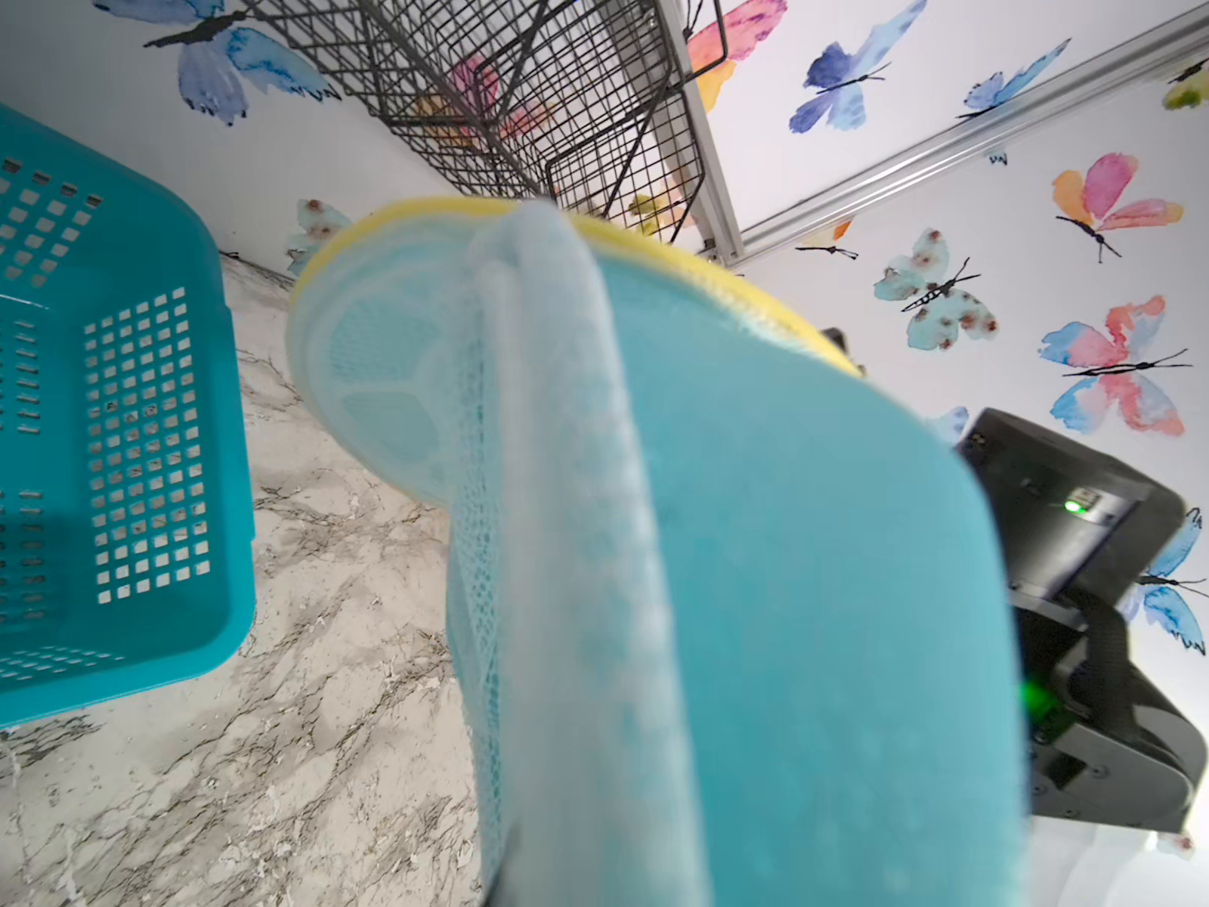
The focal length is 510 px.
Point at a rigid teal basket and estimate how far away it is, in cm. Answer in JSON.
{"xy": [51, 583], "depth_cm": 28.7}
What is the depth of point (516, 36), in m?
0.367
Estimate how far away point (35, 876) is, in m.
0.255
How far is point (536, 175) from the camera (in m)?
0.476
